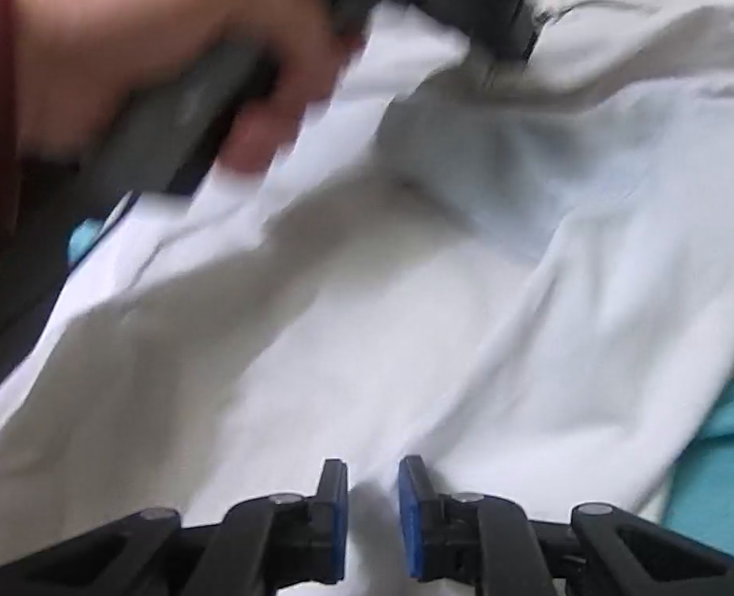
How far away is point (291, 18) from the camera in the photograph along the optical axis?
18.2 centimetres

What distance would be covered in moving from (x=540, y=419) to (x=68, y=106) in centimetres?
18.0

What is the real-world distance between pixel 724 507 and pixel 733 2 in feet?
0.837

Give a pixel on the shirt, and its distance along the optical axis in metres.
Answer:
[437,286], 0.216 metres

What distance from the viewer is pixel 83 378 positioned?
0.211 metres

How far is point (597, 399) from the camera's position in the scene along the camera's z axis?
6.07 inches

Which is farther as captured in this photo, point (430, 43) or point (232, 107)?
point (430, 43)

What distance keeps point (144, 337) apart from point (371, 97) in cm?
20.3

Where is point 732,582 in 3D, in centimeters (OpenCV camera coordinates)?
(4.7, 3.5, 5.8)

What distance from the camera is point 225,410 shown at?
0.661 feet

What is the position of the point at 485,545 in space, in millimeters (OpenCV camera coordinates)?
(17, 36, 79)

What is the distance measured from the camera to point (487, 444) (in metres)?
0.156

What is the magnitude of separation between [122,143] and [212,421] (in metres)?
0.104

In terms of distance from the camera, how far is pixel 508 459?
0.151m

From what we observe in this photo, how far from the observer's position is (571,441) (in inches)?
5.86

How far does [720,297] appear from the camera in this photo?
175 mm

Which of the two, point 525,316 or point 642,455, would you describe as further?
point 525,316

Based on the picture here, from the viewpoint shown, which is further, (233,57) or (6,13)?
(233,57)
